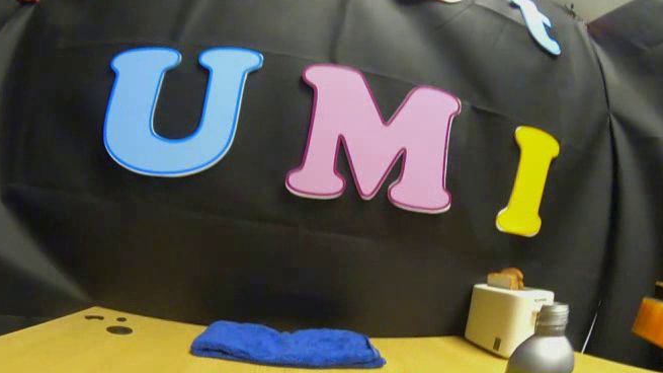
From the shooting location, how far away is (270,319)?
660 millimetres

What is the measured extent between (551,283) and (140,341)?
105.0 cm

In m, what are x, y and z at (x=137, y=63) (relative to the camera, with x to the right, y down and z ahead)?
(-0.436, -0.344, 0.611)

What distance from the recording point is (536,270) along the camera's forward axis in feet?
2.487

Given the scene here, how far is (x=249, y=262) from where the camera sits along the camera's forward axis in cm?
66.0

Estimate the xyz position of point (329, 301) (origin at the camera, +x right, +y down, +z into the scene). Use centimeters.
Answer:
(-0.4, 28.7, 68.6)

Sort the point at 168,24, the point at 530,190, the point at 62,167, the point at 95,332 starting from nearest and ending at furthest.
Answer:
the point at 95,332 < the point at 62,167 < the point at 168,24 < the point at 530,190

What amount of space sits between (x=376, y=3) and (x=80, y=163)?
85.8 cm

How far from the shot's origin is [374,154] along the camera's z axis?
2.355 ft

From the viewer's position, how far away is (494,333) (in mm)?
622

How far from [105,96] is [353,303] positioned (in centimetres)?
78.9

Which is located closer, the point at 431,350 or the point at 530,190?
the point at 431,350

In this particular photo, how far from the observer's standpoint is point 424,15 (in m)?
0.784

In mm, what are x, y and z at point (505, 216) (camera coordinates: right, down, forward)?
(451, 72, 762)

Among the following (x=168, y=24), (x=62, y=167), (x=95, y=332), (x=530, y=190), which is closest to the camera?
(x=95, y=332)

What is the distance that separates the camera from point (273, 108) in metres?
0.687

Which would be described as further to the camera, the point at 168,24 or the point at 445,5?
the point at 445,5

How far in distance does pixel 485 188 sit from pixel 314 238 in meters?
0.449

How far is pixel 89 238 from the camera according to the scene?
58.4cm

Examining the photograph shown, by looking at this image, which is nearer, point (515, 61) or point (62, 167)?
point (62, 167)

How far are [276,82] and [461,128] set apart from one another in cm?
45.3

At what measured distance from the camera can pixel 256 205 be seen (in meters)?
0.668

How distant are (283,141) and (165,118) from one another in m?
0.267
